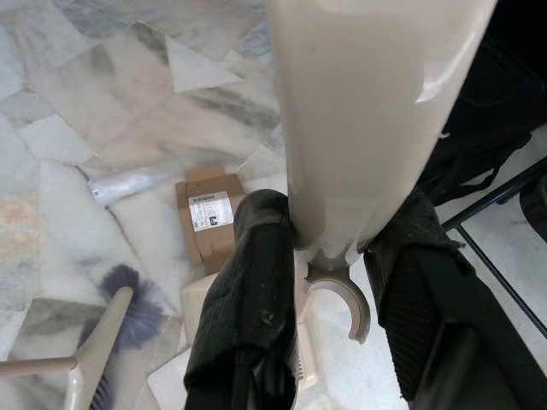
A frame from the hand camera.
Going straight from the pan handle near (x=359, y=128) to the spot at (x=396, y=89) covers 0.5 inches.
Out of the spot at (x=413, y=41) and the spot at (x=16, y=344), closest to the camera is the spot at (x=413, y=41).
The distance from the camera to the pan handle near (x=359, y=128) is 3.3 inches.
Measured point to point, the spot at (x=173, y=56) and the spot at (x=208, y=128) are 12.0 inches apart.
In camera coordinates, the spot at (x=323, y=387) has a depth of 27.9 inches.
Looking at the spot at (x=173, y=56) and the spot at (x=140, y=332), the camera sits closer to the spot at (x=140, y=332).
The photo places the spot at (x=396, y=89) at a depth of 2.9 inches.
